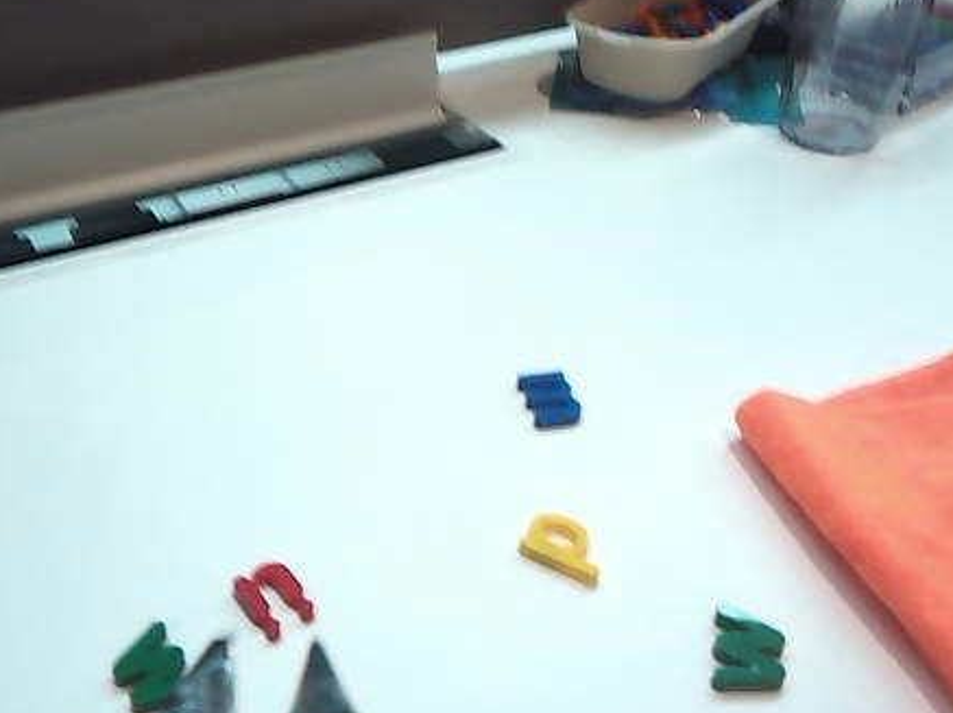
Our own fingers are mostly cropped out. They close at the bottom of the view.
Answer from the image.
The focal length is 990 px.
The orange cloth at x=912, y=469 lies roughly 38 cm from the fingertips.
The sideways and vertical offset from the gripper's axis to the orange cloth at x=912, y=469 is 23 cm to the right and 18 cm down.
